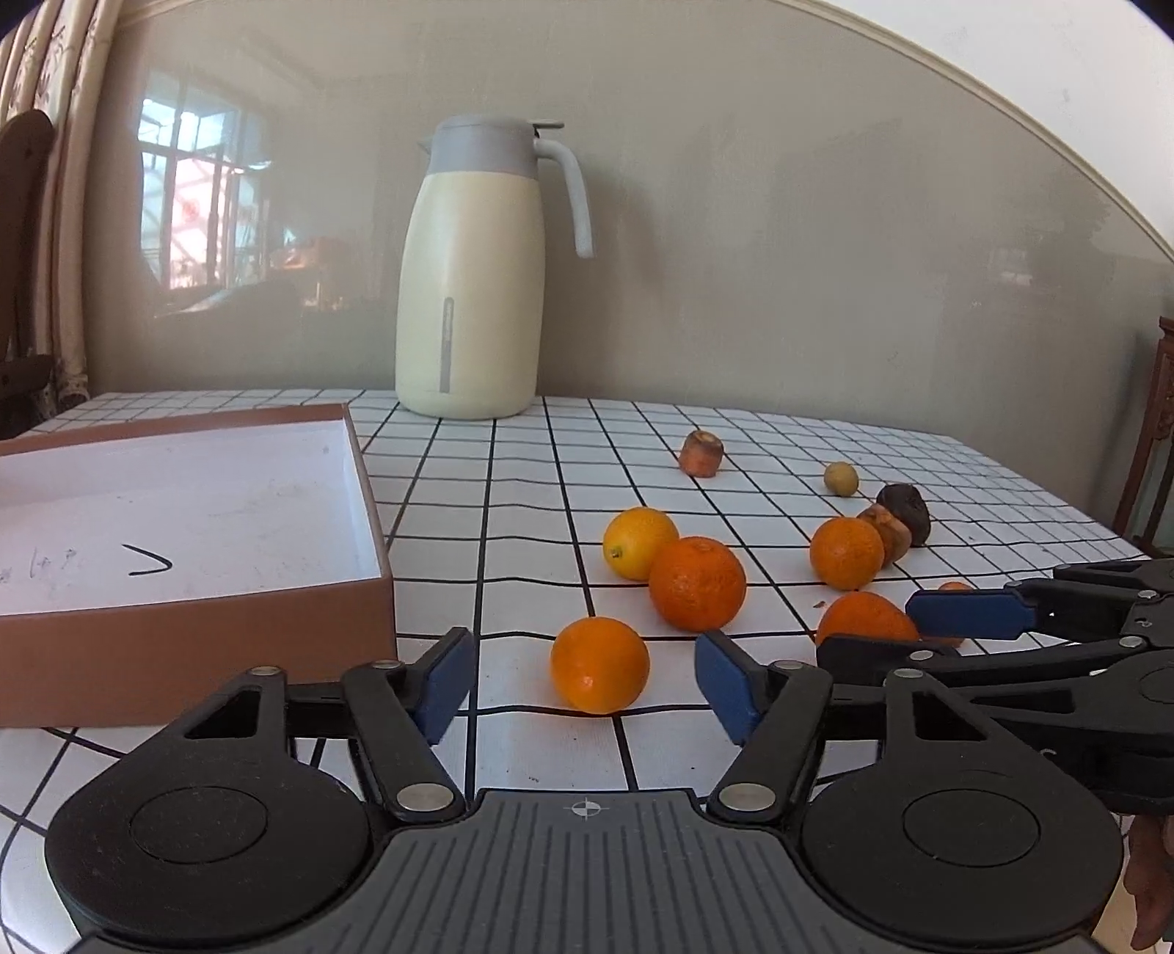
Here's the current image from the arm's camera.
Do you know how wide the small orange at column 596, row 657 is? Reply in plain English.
Close to 31 millimeters.
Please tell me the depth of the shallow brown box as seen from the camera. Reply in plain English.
About 211 millimeters from the camera.
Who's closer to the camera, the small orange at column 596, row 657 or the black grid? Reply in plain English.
the small orange
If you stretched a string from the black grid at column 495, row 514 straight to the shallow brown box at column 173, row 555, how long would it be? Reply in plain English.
roughly 176 millimeters
